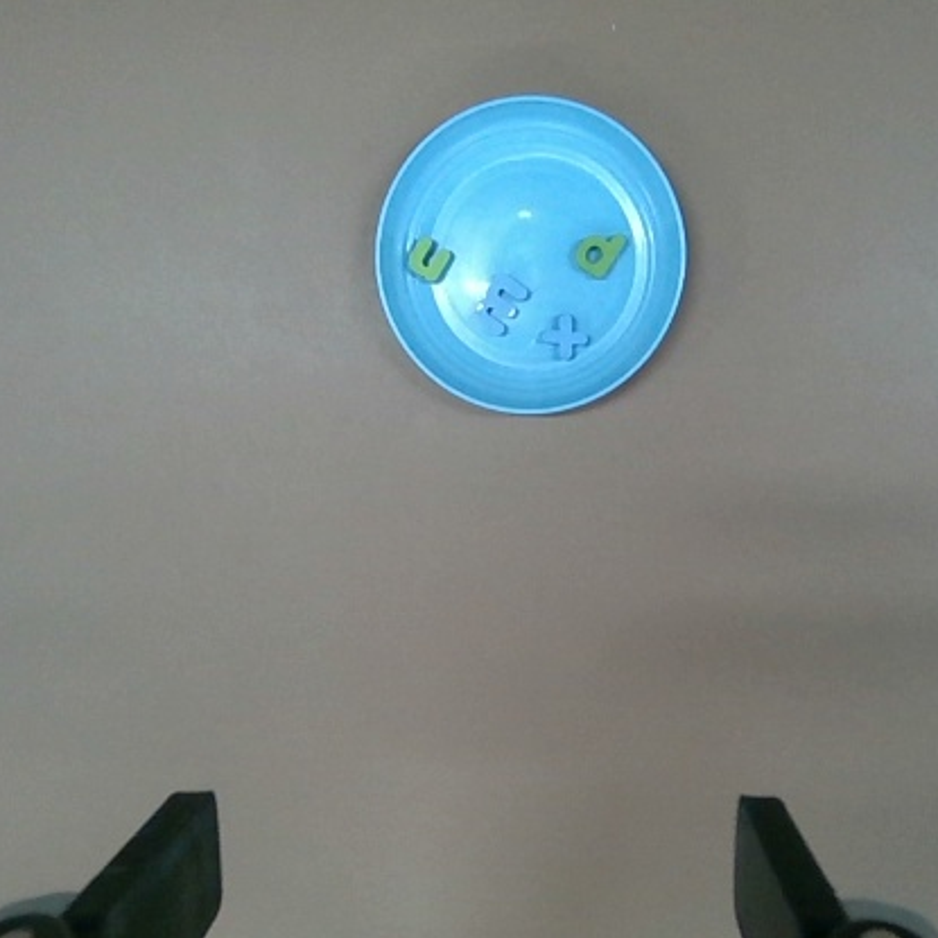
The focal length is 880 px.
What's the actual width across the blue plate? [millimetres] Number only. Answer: 197
